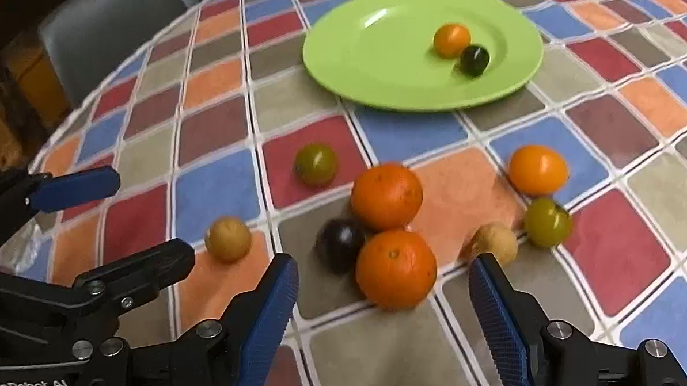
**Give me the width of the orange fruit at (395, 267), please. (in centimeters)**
3.9cm

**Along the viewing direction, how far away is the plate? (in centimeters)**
31.8cm

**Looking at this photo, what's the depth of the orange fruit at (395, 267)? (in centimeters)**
15.7cm

